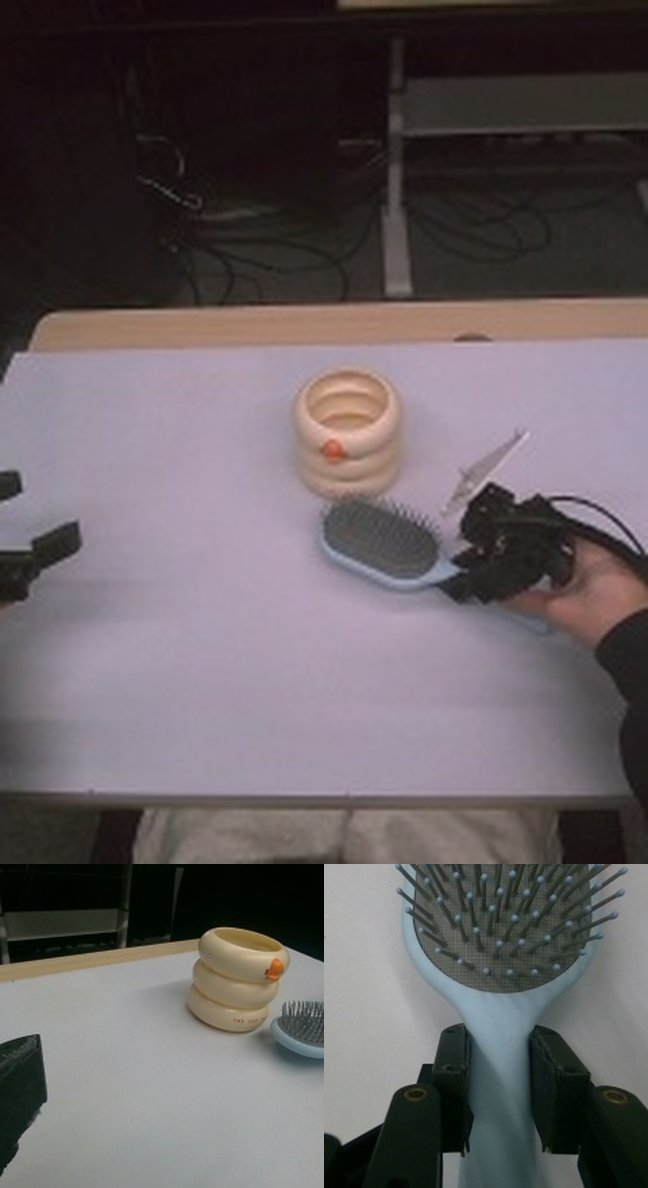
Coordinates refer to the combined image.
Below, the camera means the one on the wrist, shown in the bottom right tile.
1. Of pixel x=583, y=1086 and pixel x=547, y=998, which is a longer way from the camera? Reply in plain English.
Between pixel x=583, y=1086 and pixel x=547, y=998, the object deeper in the scene is pixel x=547, y=998.
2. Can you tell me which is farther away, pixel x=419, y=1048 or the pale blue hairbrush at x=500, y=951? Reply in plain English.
Of pixel x=419, y=1048 and the pale blue hairbrush at x=500, y=951, the camera is farther from pixel x=419, y=1048.
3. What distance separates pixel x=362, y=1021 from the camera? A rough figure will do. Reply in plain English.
The scene depth at pixel x=362, y=1021 is 13 centimetres.
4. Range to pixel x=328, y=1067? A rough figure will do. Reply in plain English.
In camera coordinates, pixel x=328, y=1067 has a depth of 12 centimetres.
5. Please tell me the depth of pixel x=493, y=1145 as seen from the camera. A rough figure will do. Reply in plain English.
The camera is separated from pixel x=493, y=1145 by 8 centimetres.
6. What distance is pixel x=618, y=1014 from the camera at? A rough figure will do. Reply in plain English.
Measured from the camera, pixel x=618, y=1014 is 13 centimetres away.
